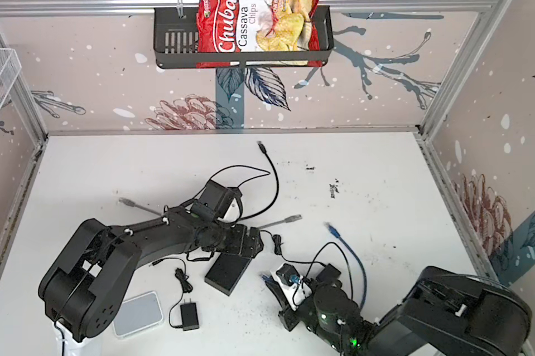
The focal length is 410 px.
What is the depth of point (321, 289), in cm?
71.4
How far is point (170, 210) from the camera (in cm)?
71.9
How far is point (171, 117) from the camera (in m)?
1.26
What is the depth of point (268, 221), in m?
1.04
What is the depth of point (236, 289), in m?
0.92
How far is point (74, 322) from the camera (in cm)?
50.1
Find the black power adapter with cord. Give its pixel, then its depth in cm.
(189, 313), 85.8 cm
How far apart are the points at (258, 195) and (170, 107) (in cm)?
38.8
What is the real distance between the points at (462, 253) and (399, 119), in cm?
45.8
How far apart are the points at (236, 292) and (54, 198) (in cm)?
54.9
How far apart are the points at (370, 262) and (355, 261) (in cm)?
3.4
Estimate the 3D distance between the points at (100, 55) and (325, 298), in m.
0.83
